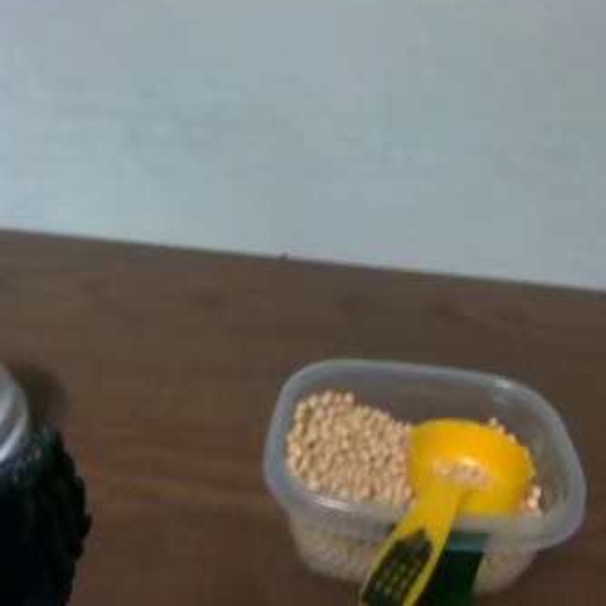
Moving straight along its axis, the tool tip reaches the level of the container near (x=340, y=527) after 12 cm.
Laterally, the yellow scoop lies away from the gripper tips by 6 cm right.
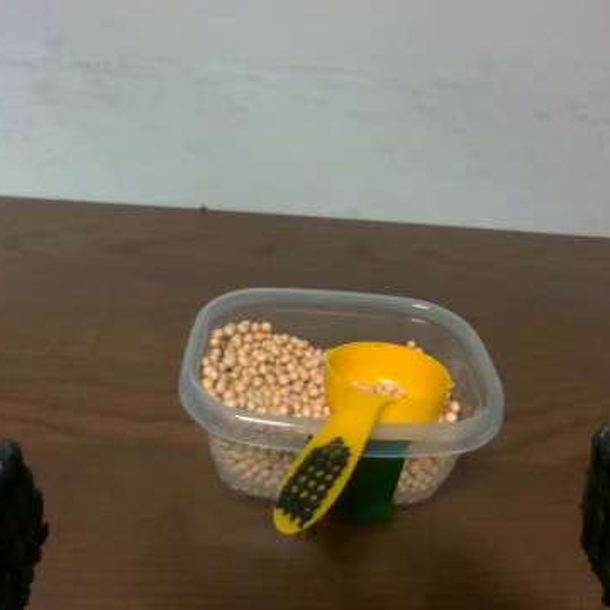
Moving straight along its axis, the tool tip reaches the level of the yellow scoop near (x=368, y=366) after 20 cm.
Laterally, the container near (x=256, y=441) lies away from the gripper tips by 2 cm left.
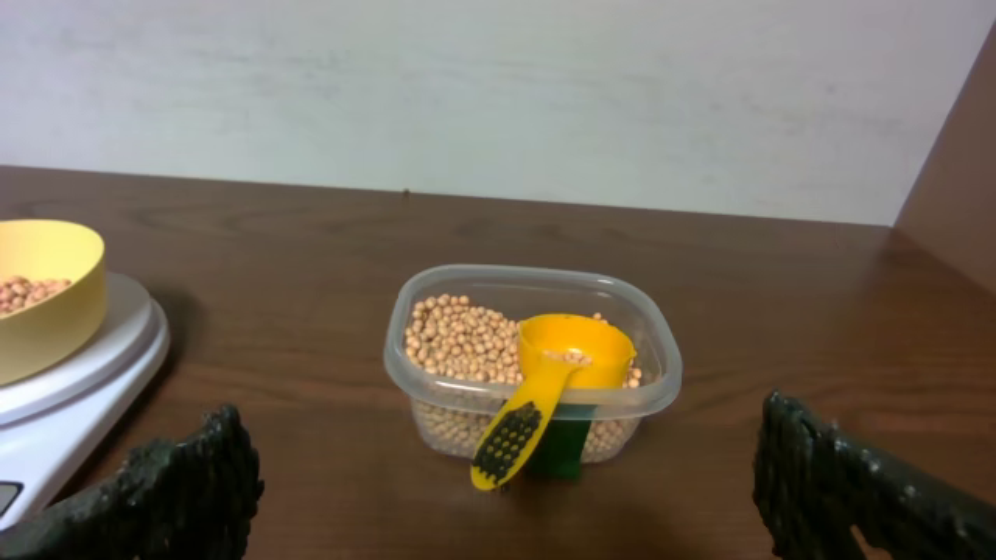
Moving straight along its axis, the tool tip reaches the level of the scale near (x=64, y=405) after 14 cm.
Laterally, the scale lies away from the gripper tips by 23 cm left.
